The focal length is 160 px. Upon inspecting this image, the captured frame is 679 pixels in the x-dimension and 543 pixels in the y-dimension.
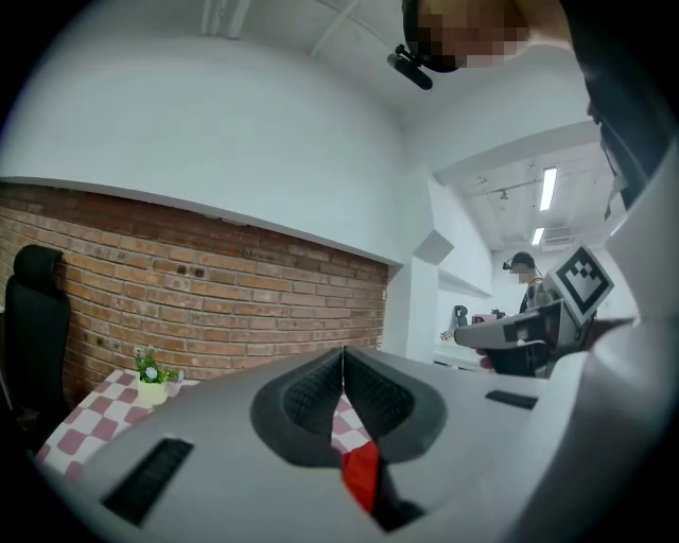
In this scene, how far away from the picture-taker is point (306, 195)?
64.3cm

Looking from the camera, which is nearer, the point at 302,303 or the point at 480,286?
the point at 302,303

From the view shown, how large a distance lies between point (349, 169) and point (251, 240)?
635 millimetres

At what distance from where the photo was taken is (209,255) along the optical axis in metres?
0.530

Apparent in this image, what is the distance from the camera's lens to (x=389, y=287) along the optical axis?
1091mm

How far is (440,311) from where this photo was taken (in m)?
1.677

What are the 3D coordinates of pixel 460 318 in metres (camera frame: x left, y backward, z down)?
(-1.662, -1.884, 0.665)

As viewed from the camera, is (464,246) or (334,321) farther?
(464,246)

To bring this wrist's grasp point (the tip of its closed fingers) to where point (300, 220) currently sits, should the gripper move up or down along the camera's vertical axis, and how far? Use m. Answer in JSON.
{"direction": "up", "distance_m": 0.261}

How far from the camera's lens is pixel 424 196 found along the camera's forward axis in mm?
943

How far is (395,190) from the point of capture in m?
1.046

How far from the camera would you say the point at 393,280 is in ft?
3.537

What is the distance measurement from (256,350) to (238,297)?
0.242 metres

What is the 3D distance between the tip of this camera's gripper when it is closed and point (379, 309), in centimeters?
99.5

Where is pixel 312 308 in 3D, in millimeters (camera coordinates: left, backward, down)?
(143, -775, 184)

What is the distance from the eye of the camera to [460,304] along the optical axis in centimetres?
216.3

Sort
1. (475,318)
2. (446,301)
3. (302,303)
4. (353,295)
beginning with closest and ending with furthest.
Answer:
(302,303)
(353,295)
(475,318)
(446,301)

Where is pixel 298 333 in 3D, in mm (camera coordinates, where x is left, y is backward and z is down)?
(203, -722, 299)

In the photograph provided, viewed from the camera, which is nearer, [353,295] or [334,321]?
[334,321]

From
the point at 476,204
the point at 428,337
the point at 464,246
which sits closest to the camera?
the point at 428,337

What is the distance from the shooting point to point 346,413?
1.529ft

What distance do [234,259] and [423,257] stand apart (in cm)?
111.8

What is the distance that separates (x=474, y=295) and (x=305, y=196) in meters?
3.780

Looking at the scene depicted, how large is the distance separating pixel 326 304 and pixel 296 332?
0.671ft

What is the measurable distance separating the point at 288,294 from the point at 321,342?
1.015 ft

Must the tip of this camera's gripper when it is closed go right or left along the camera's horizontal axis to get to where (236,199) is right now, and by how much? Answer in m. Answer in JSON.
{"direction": "left", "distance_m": 0.380}

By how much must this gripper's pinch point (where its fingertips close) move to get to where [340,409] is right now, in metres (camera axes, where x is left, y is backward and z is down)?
(0.013, -0.372, 0.460)
